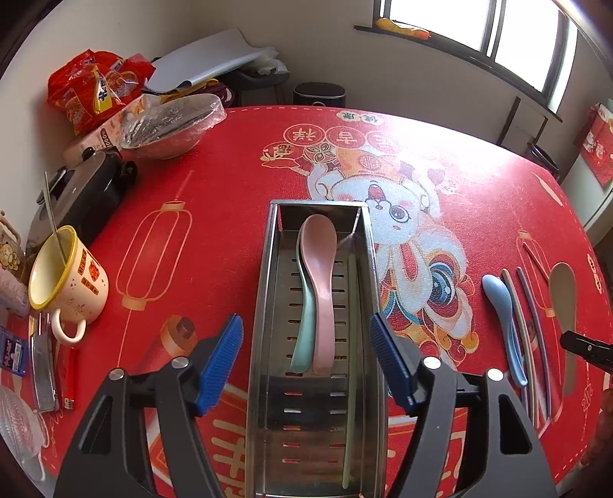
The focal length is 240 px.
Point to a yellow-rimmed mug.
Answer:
(64, 279)

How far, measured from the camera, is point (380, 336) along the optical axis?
98mm

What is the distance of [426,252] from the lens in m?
0.247

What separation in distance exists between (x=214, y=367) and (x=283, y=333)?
0.128m

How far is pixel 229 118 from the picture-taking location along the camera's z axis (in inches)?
16.55

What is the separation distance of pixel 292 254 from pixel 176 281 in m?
0.128

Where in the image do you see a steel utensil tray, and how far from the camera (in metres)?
[264,290], 0.178 metres

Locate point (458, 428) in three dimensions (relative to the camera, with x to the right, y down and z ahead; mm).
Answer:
(146, 165, 141)

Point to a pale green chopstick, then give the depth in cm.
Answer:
(351, 383), 17.5 cm

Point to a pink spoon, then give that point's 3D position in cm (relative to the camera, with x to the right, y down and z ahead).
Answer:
[320,276], at (1.3, 1.8, 20.1)

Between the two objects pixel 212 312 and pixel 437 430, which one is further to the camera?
pixel 212 312

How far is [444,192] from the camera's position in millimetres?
306

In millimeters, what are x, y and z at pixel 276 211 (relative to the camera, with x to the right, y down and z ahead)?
(-26, -41, 222)

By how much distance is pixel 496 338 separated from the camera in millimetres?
187

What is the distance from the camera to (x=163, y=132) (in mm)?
278

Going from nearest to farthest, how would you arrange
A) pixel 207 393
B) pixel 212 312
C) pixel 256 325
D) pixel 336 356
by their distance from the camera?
pixel 207 393 < pixel 256 325 < pixel 336 356 < pixel 212 312

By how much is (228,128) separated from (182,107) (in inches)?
4.18

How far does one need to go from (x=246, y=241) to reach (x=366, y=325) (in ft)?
0.494

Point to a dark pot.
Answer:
[80,191]

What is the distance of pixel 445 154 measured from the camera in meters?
0.367

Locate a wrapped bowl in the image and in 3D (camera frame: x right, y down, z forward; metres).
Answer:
(168,126), at (-0.213, -0.200, 0.285)

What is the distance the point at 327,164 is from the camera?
327mm
